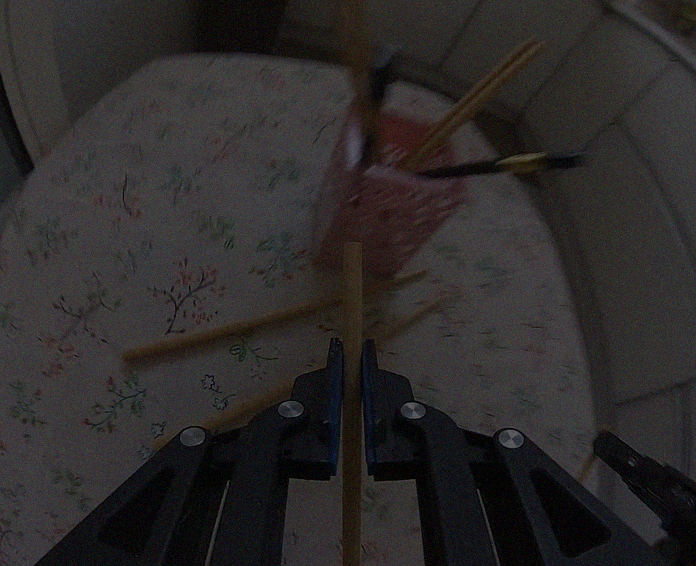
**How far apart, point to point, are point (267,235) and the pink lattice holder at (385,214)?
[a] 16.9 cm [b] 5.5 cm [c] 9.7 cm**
[c]

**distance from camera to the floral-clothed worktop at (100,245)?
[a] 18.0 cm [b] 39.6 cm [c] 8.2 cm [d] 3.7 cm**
[a]

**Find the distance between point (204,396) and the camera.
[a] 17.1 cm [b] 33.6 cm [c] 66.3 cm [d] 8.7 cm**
[a]

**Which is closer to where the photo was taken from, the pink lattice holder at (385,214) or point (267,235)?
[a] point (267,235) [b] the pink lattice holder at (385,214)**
[b]

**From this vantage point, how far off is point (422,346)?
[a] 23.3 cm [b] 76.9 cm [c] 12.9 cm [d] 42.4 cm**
[a]

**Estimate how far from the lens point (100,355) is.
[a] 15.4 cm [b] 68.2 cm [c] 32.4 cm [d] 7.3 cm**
[a]

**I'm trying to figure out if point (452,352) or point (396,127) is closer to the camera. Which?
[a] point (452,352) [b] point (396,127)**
[b]

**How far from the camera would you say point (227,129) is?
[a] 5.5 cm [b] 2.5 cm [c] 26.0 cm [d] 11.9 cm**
[c]

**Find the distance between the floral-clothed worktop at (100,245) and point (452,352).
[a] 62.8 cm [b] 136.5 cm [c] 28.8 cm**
[c]

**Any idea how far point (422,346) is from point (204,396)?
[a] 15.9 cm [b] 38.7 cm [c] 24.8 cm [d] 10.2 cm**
[a]

